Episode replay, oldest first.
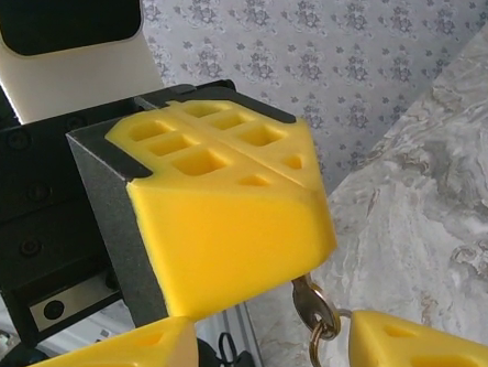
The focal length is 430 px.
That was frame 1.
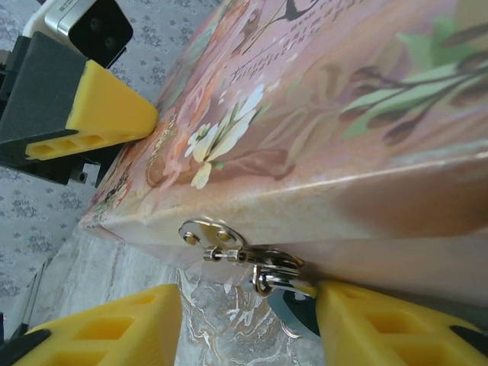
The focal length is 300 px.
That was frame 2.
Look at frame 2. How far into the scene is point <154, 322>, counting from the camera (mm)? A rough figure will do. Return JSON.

{"result_mm": 70}

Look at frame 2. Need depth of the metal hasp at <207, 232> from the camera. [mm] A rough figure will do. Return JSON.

{"result_mm": 71}

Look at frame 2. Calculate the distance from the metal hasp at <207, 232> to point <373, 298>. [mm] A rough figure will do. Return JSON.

{"result_mm": 46}

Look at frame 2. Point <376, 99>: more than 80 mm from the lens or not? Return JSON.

{"result": false}

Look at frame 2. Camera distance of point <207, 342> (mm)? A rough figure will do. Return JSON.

{"result_mm": 165}

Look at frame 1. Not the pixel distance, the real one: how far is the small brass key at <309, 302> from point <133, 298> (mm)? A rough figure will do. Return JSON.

{"result_mm": 46}

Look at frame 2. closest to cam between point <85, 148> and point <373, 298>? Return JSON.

{"result": "point <373, 298>"}

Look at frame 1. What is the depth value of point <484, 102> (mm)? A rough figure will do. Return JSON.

{"result_mm": 564}

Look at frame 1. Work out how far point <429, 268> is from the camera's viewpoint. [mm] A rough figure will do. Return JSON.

{"result_mm": 461}

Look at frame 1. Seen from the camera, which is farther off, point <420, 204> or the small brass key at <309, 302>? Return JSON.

{"result": "point <420, 204>"}

